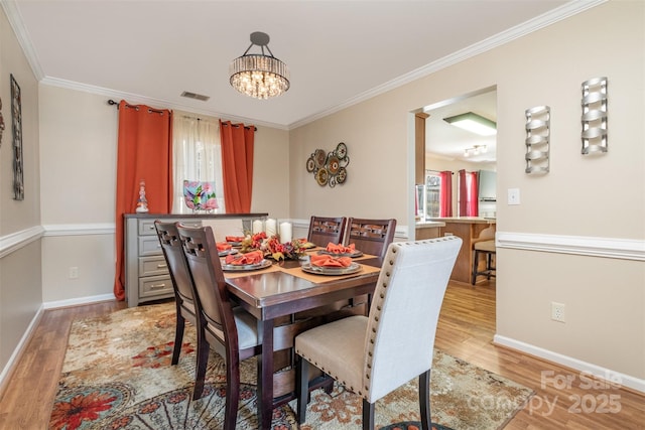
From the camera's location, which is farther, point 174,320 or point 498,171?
point 174,320

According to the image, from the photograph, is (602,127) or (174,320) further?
(174,320)

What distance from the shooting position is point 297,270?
1.53 metres

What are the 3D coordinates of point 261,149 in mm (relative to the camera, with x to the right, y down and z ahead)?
(-933, -1002, 4555)

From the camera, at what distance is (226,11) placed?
6.55 ft

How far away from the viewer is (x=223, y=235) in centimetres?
278

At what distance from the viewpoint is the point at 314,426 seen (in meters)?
1.42

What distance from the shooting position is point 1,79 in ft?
6.09

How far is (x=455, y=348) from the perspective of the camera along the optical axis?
2.23 metres

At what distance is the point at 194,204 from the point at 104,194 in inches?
37.3

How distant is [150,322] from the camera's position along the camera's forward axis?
2.73m

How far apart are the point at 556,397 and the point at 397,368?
1.23 meters

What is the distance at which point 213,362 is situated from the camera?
6.68ft

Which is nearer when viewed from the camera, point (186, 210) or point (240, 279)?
point (240, 279)

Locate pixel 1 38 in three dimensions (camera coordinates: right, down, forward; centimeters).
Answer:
(-204, -112, 189)

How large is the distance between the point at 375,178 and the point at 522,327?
75.7 inches

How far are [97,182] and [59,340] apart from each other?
5.66ft

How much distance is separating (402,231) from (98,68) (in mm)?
3339

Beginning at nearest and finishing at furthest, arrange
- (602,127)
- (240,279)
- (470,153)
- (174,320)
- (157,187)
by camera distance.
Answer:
(240,279), (602,127), (174,320), (157,187), (470,153)

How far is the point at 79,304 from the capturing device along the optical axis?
127 inches

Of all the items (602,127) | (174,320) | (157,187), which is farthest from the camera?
(157,187)

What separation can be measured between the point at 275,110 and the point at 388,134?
5.42 ft

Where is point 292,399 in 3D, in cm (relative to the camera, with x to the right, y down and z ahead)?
(-15, 92, 148)
